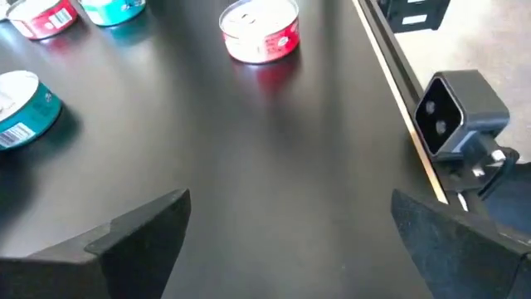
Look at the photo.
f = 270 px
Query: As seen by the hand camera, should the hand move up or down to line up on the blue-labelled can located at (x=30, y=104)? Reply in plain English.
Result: Up.
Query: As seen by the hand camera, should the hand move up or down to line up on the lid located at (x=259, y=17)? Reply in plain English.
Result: Up.
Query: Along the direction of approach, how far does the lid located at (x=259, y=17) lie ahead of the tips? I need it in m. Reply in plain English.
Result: Estimated 0.229 metres.
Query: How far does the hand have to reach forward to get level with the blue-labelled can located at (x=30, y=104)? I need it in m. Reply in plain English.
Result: Close to 0.164 metres.
